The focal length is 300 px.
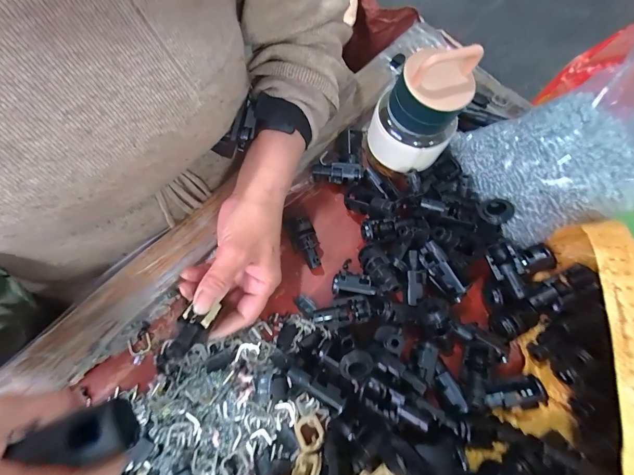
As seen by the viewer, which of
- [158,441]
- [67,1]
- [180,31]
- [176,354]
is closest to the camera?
[67,1]

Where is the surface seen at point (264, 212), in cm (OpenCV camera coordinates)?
(-4.1, -1.9, 23.2)

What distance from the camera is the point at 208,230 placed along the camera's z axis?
0.298 meters

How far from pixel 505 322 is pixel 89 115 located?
0.341 metres

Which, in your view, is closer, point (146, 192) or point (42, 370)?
point (146, 192)

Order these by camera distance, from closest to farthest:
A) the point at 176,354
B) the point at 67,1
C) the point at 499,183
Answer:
the point at 67,1
the point at 176,354
the point at 499,183

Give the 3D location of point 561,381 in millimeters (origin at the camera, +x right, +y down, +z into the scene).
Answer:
(221, 131, 271)

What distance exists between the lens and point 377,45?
2.382ft

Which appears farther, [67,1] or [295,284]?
[295,284]

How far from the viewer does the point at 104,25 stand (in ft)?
0.488

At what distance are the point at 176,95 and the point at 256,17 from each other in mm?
118

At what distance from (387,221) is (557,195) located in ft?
0.455

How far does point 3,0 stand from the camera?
126 millimetres

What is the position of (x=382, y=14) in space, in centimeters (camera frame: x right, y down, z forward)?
(14.4, -48.7, 65.5)

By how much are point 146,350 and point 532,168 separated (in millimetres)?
375

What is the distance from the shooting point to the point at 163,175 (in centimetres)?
21.9

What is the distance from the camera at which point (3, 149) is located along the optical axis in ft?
0.489

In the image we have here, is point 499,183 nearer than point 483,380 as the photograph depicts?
No

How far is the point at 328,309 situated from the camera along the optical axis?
27.6 centimetres

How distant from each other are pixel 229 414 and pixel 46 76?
0.259 metres

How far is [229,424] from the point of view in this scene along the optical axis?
0.252 meters

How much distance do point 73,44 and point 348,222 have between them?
247mm

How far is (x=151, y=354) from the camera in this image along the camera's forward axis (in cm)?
27.5
